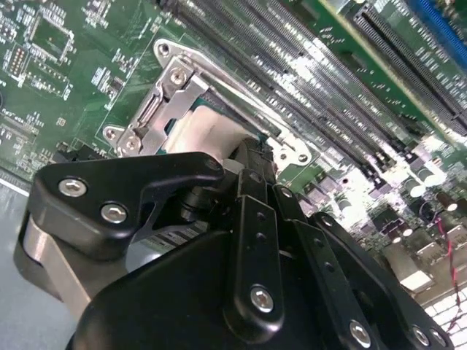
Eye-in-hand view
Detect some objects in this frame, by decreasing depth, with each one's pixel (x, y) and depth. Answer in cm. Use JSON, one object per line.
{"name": "green motherboard", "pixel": [342, 72], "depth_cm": 14.1}
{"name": "green RAM module", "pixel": [318, 20], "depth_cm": 11.4}

